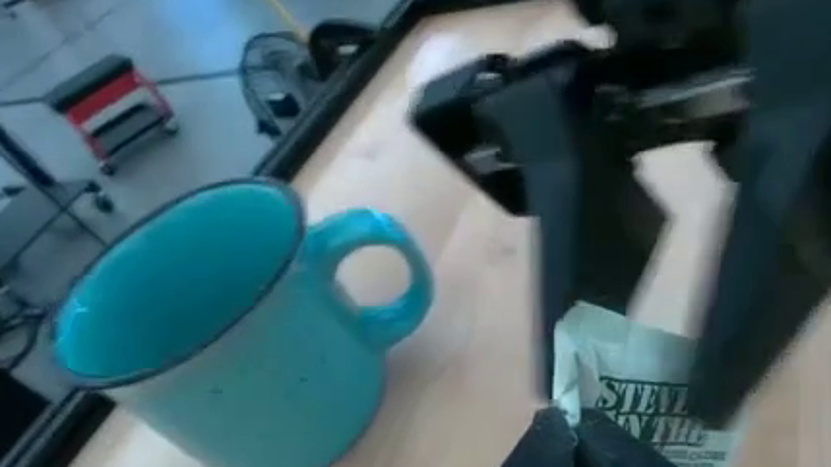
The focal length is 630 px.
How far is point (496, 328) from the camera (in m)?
0.308
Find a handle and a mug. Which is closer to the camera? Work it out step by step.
Handle: pixel (353, 229), depth ≈ 26.0 cm
Mug: pixel (233, 266), depth ≈ 29.3 cm
Depths: 26.0 < 29.3
Answer: handle
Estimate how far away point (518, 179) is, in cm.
21.3
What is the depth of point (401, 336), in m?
0.297
